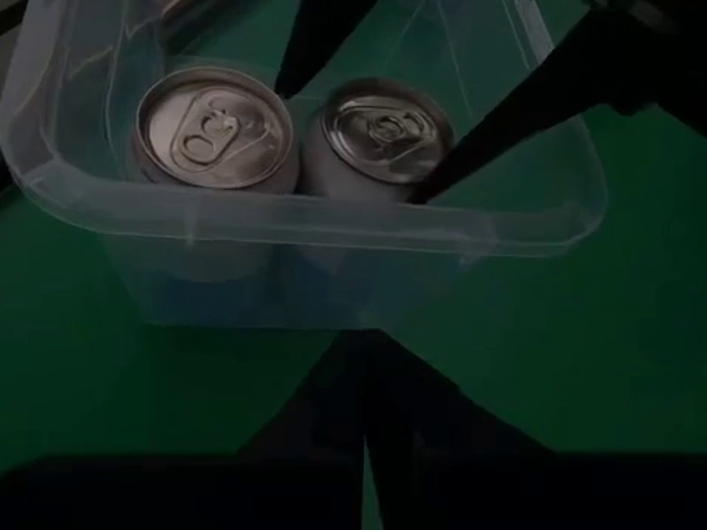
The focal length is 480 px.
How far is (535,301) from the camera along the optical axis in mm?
332

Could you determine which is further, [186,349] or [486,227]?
[186,349]

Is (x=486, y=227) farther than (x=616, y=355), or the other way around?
(x=616, y=355)

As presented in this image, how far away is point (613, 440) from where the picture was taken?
301mm

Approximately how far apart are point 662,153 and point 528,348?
0.258 metres

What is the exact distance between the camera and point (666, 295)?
1.207ft

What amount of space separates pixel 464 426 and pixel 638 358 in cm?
32.5

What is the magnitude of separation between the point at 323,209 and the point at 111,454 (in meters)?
0.170

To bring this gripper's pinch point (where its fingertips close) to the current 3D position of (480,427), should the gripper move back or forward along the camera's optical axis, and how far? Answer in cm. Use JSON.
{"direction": "back", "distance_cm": 4.6}

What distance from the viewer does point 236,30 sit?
1.207ft

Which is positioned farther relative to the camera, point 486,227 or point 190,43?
point 190,43

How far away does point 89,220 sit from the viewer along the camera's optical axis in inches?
4.80

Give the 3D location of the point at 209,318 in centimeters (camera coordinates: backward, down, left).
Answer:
(-24.4, 2.8, 7.5)

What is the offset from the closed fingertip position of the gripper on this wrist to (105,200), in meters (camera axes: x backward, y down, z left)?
(-0.014, -0.038, 0.068)

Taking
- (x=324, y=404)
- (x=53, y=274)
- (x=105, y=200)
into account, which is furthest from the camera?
(x=53, y=274)

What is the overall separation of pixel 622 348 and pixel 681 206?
162 mm

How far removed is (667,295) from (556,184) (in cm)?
25.1

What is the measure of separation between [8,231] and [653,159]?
0.495 meters

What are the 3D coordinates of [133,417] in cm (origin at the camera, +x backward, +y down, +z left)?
(-22.7, 7.6, 11.0)

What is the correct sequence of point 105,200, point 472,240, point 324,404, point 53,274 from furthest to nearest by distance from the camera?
point 53,274 > point 472,240 > point 105,200 > point 324,404

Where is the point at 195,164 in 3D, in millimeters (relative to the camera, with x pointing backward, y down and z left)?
(-160, -35, 55)

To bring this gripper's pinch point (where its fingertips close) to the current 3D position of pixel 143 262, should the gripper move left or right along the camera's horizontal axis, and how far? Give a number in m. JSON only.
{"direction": "left", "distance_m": 0.081}

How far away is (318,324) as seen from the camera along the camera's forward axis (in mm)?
267

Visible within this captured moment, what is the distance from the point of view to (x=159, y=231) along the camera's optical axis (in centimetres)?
12.6

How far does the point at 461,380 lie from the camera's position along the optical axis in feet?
0.950

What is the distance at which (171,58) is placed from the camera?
33.2 centimetres

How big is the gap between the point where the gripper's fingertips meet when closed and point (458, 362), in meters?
0.199
